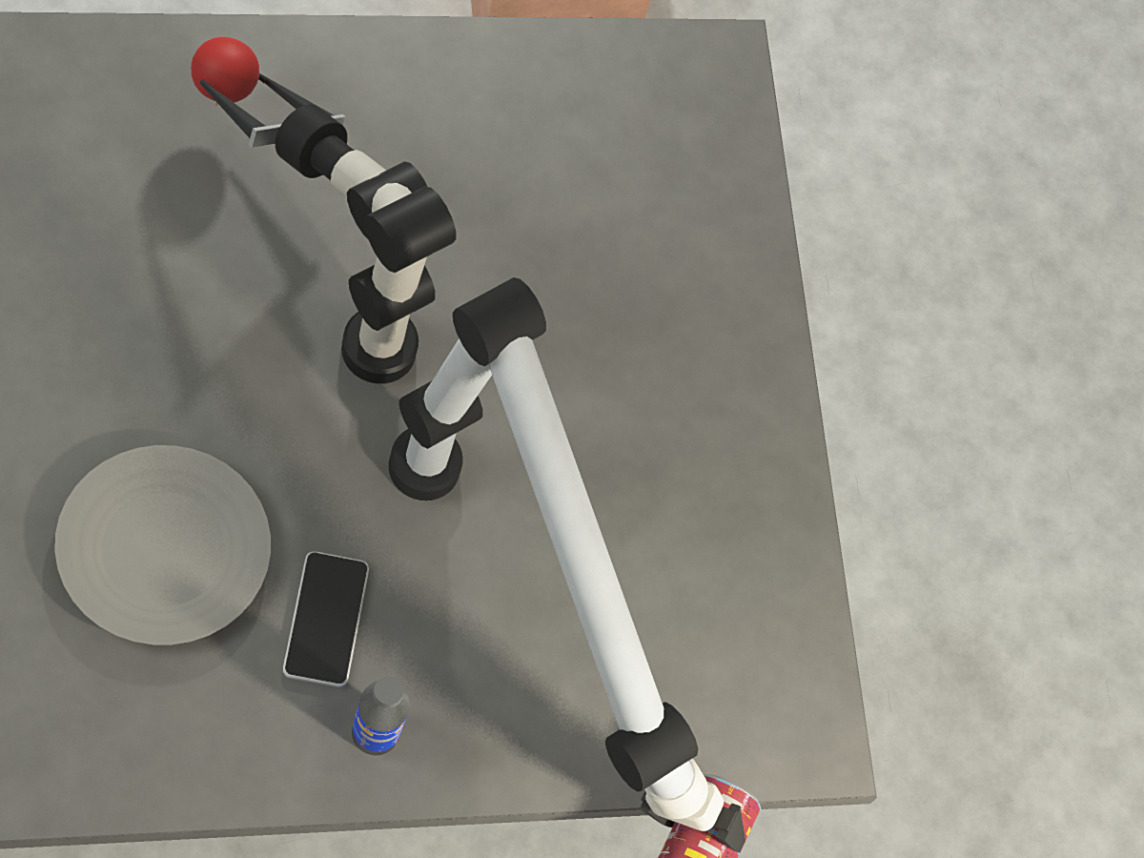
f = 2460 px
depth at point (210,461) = 8.8 ft
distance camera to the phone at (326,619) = 8.7 ft
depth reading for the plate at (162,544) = 8.7 ft
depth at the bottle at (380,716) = 8.2 ft
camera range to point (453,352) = 7.9 ft
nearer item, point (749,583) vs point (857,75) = Point (749,583)
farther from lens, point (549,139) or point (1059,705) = Point (1059,705)
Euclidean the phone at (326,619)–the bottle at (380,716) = 0.6 ft
